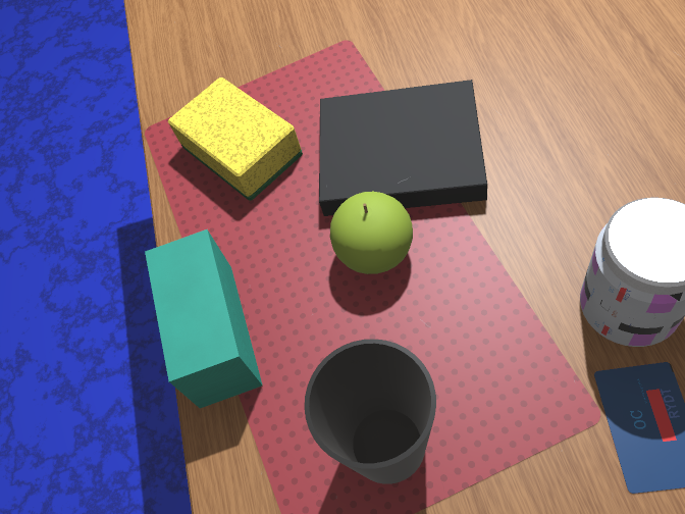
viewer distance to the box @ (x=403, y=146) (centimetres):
58.9
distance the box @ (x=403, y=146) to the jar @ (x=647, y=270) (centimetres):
24.4
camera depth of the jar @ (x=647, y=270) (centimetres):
41.7
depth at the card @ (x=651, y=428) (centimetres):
46.3
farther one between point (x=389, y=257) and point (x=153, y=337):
point (x=153, y=337)
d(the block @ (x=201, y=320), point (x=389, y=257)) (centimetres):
15.1
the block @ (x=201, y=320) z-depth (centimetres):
49.0
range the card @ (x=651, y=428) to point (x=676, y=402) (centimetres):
2.7
